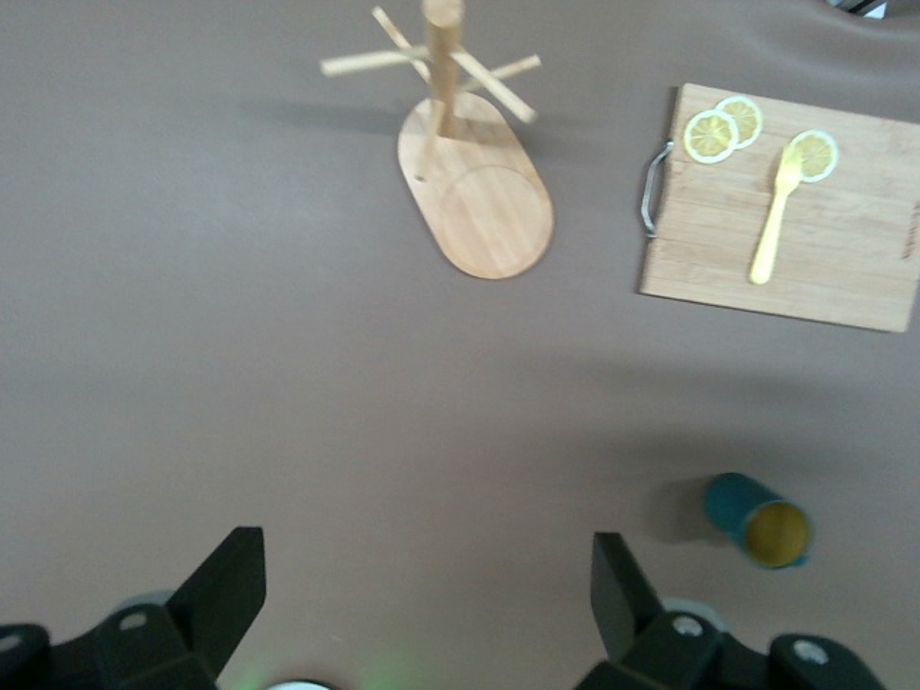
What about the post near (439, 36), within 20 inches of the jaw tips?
yes

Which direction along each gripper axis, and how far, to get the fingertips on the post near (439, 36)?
left: 0.3 inches, up: 9.8 inches and forward: 8.6 inches

